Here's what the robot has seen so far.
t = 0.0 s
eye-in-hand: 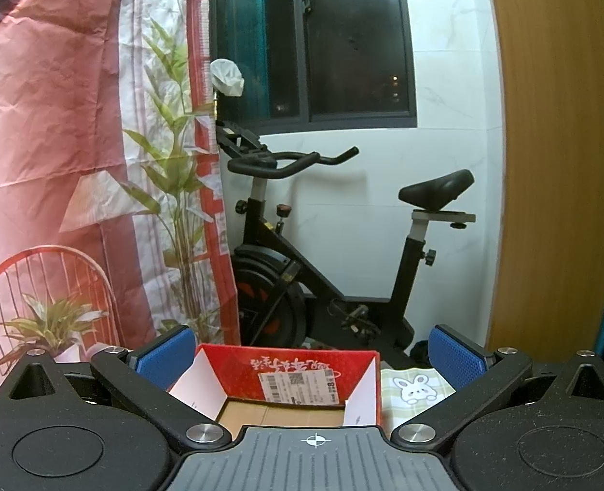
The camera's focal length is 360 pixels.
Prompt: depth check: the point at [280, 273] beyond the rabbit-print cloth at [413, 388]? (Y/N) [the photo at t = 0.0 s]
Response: Y.

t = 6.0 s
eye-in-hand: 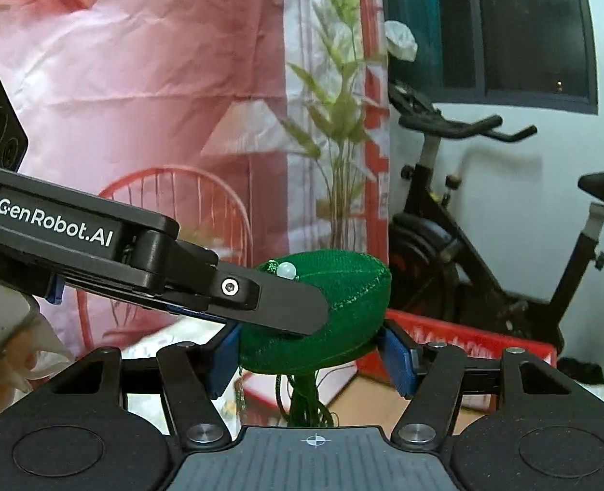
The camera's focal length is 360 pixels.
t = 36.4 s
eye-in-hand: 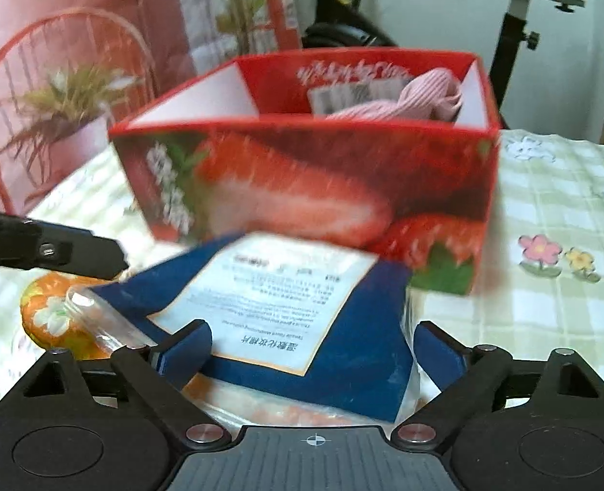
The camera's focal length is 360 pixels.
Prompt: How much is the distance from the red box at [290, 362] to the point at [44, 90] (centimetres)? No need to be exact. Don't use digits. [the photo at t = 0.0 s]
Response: Seventy-seven centimetres.

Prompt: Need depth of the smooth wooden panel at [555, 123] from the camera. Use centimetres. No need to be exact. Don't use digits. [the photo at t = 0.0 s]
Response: Fifty-eight centimetres.

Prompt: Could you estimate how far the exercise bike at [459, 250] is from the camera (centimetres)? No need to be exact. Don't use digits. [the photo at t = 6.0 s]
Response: One hundred nine centimetres.

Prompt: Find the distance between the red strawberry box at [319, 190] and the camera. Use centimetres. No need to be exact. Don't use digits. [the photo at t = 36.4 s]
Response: Twenty-three centimetres.

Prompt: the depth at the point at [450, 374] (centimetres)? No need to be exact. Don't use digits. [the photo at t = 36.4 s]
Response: Ten centimetres.

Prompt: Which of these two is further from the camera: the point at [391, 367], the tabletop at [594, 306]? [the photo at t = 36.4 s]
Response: The tabletop at [594, 306].

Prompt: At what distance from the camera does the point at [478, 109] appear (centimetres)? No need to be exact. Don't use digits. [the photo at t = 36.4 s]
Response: Twenty-two centimetres.

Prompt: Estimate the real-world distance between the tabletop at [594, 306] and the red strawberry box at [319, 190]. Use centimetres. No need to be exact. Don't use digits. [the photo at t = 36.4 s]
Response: Twenty-three centimetres.

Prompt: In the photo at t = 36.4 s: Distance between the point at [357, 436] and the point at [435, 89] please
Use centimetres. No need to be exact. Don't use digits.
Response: Thirty-one centimetres.

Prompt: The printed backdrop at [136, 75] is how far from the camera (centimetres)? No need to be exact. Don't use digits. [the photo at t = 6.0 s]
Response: Fifty-eight centimetres.

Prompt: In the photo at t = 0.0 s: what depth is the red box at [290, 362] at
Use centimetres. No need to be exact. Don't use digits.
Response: Fifty-eight centimetres.

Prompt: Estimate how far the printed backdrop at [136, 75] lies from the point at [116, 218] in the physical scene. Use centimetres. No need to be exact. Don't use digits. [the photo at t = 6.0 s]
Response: Sixty-six centimetres.

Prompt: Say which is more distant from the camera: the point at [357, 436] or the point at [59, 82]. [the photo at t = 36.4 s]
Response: The point at [59, 82].

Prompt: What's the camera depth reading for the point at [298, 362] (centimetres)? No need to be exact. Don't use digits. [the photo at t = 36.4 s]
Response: Twelve centimetres.

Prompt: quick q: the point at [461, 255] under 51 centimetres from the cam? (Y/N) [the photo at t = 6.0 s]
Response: N.

